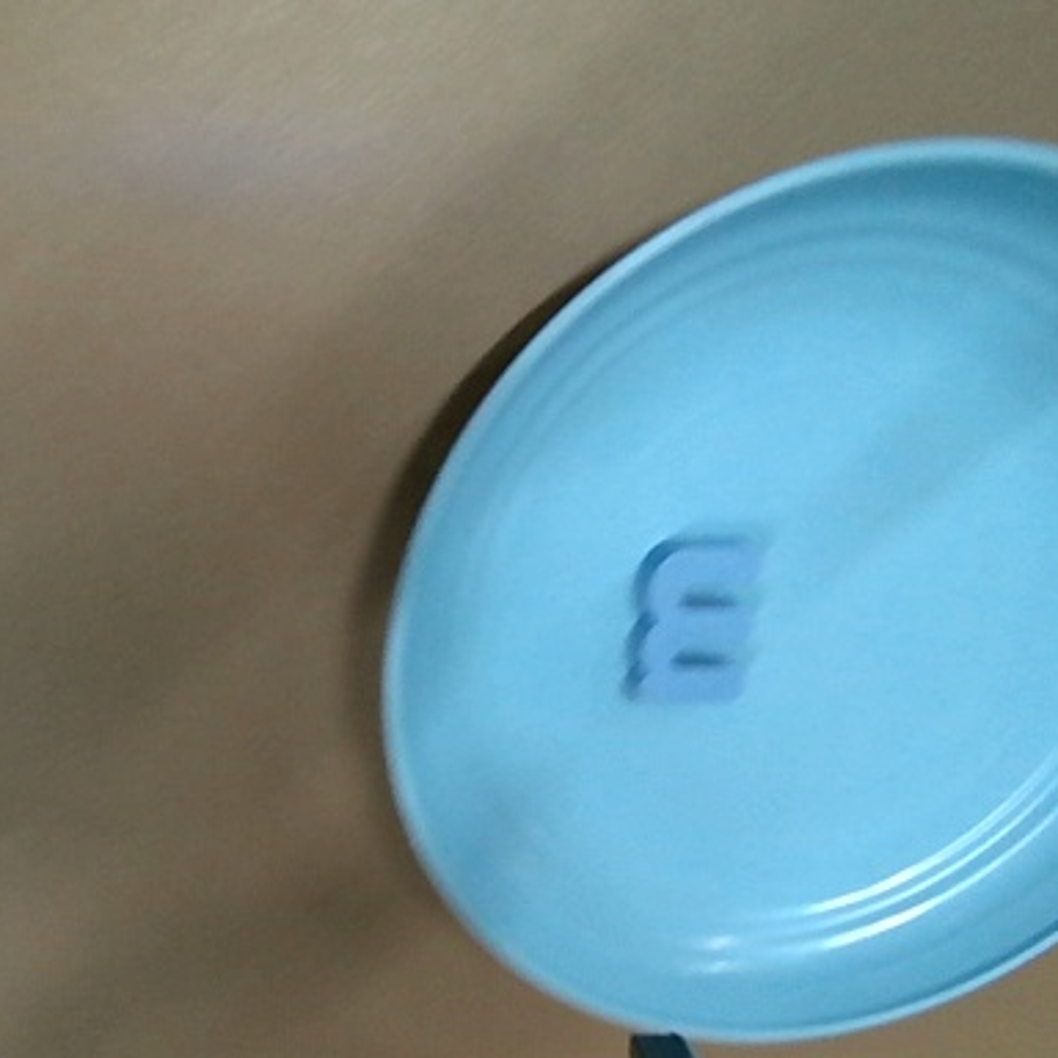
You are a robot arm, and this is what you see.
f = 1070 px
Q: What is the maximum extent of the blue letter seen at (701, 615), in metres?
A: 0.037 metres, roughly.
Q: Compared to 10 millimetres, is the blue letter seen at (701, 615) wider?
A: Yes
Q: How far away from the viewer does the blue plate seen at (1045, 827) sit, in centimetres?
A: I'd say 25.8 centimetres.
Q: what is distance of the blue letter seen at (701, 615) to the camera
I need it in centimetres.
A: Around 22.7 centimetres.
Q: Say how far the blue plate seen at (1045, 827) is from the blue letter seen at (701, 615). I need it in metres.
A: Around 0.111 metres, point to point.
